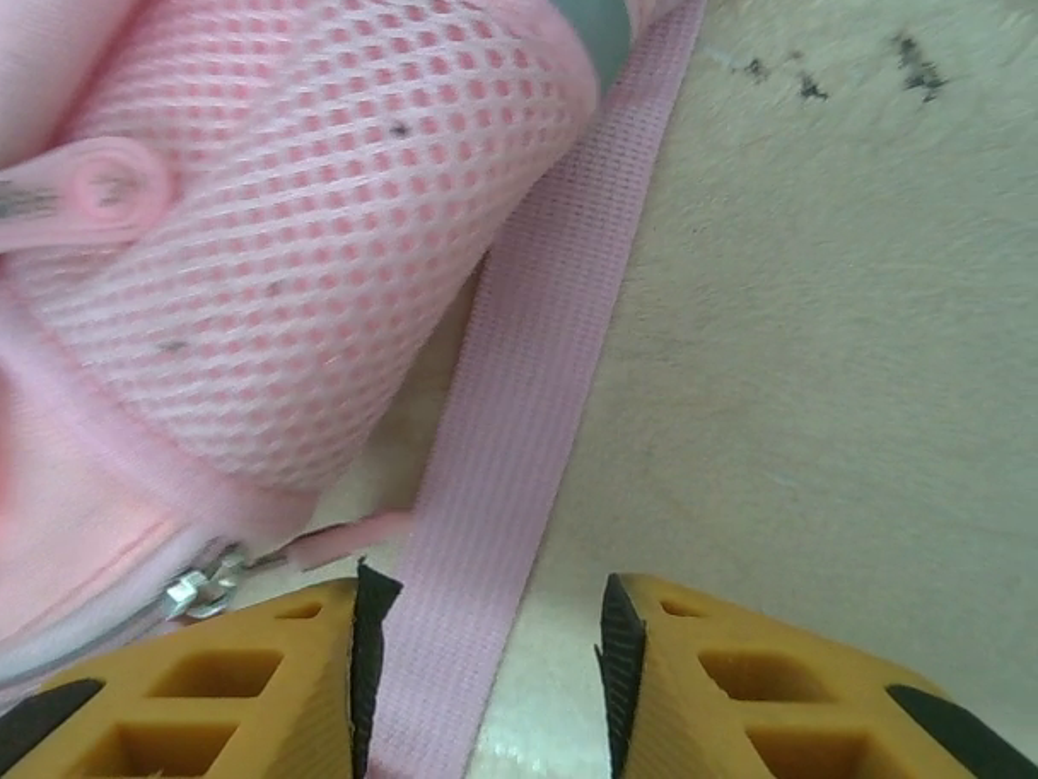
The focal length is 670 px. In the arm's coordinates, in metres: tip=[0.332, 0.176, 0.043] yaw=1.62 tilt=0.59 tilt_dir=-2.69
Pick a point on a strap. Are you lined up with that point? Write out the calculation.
Strap: pixel (528, 472)
Going straight down, the gripper lands at: (536, 560)
Error right in the picture ≈ -0.001 m
Error up in the picture ≈ 0.016 m
Picture right, in the arm's axes = (cos(yaw), sin(yaw)) = (cos(1.62), sin(1.62)) = (-0.049, 0.999)
Picture up, in the arm's axes = (-sin(yaw), cos(yaw)) = (-0.999, -0.049)
Move = error right × picture right + error up × picture up = -0.001 × (-0.049, 0.999) + 0.016 × (-0.999, -0.049) = (-0.016, -0.002) m
Goal = tip + move = (0.332, 0.176) + (-0.016, -0.002) = (0.316, 0.174) m
Distance to move = √((-0.016)² + (-0.002)²) = 0.016 m
Lined up (within 0.02 m)? 0.016 < 0.02, so yes
